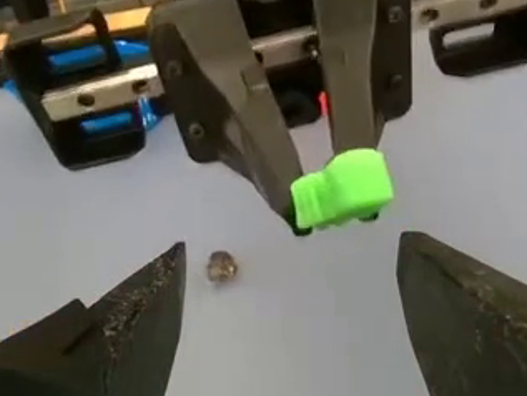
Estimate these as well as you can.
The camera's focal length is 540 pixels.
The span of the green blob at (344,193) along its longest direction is 0.8 inches.
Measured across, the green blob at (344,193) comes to 0.5 inches.
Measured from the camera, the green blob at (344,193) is 4.1 inches away.
